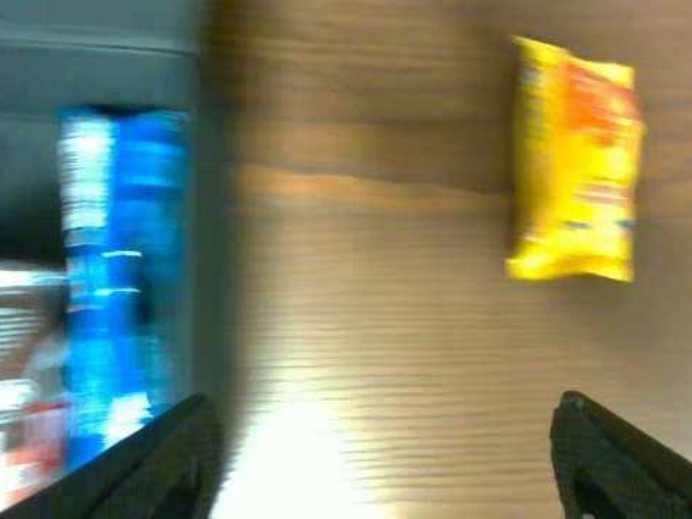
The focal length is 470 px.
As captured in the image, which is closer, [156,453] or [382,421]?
[156,453]

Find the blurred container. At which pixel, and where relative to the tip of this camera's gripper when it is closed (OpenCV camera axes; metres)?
(216, 202), offset (-0.070, -0.063, 0.141)

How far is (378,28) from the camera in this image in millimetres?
242

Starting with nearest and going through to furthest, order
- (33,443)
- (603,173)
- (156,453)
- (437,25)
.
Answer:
(156,453) → (33,443) → (603,173) → (437,25)

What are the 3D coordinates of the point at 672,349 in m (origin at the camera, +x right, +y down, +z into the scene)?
(0.183, 0.051, 0.248)

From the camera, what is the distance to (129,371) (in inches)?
7.24

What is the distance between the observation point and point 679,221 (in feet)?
0.818

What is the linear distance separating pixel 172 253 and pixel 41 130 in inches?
3.92

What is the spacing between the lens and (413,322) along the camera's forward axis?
0.789 feet

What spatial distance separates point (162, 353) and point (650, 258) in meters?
0.252

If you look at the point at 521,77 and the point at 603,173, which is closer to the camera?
the point at 603,173

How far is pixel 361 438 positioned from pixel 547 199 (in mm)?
151

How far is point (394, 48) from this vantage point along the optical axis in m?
0.242

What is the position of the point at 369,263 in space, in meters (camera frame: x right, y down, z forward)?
(0.013, 0.002, 0.240)

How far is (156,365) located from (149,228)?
5.4cm

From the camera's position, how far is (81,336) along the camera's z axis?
0.599 ft

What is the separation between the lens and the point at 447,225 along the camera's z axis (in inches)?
9.54

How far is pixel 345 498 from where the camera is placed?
23.7 centimetres
